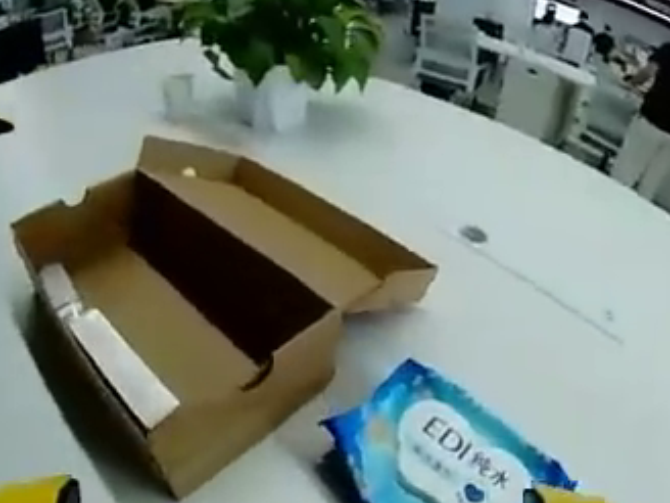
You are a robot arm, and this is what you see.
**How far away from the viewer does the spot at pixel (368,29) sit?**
727 mm

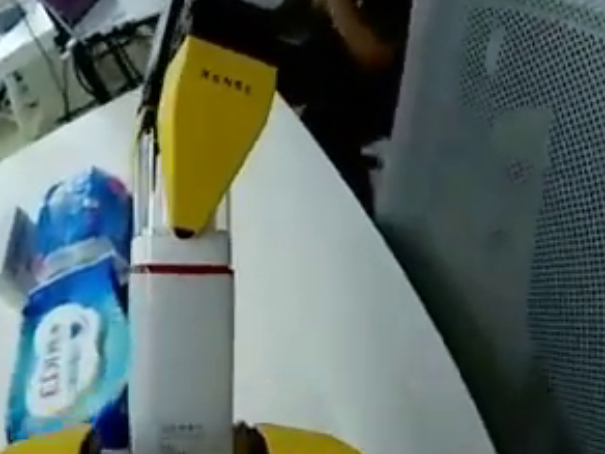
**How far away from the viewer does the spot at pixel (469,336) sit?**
292 mm

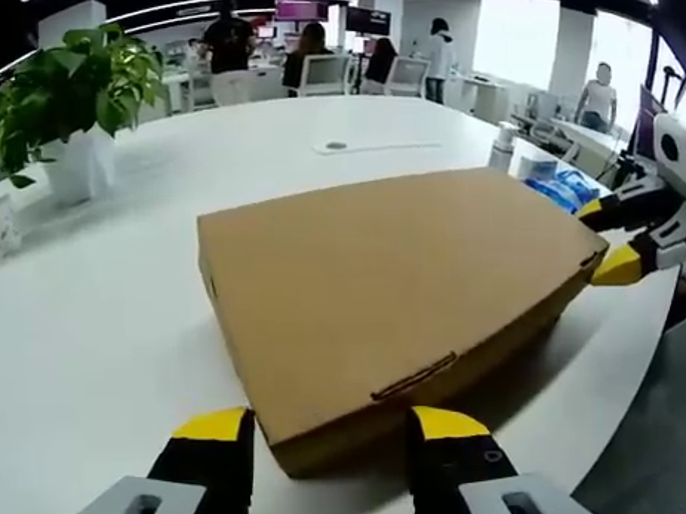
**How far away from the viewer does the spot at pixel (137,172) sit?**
482 mm

